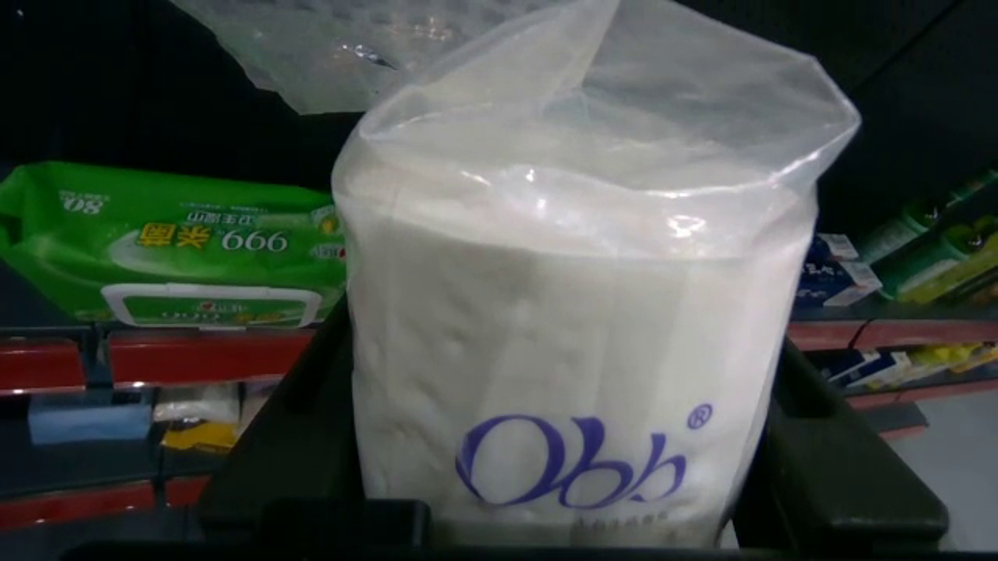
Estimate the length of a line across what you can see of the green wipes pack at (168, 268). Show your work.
True size ~ 9.3 cm
Endpoints: (163, 325), (178, 176)
Size in pixels = sqrt((178 - 163)**2 + (325 - 176)**2) = 150 px
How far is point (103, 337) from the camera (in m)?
0.341
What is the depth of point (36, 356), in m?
0.333
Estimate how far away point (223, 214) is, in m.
0.306
